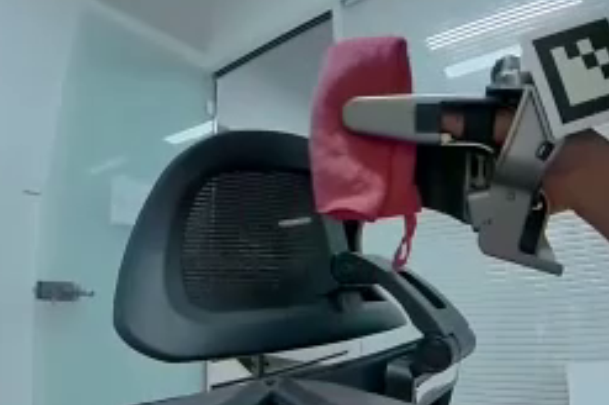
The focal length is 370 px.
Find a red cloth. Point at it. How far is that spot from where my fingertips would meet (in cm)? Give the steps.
Where the fingertips would meet: pixel (289, 360), depth ≈ 11.0 cm
Red cloth: pixel (361, 174), depth ≈ 27.4 cm
Ahead = object depth − fingertip depth = 27.4 − 11.0 = 16.4 cm
Right of the fingertips ≈ 6.5 cm
Down from the fingertips ≈ -6.5 cm
Distance = √(ahead² + right² + down²) = √(16.4² + 6.5² + (-6.5)²) = 18.8 cm
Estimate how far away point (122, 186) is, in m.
1.72
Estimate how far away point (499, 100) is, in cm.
21.3
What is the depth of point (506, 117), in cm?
21.0
